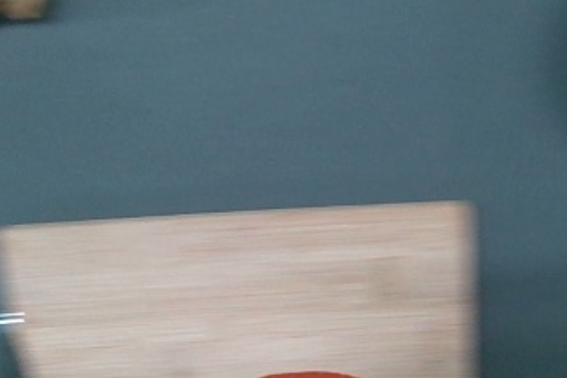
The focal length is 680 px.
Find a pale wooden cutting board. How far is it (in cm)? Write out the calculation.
Location: (152, 316)
Endpoints: (22, 375), (475, 346)
Size in pixels = √((475 − 22)² + (375 − 346)²) = 454 px
Actual size ≈ 34.2 cm
Distance from the camera = focal length × actual size ÷ size in pixels = 680 × 34.2 ÷ 454 = 51.2 cm
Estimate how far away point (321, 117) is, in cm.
46.5
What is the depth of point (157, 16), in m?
0.448
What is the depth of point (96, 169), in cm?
47.4
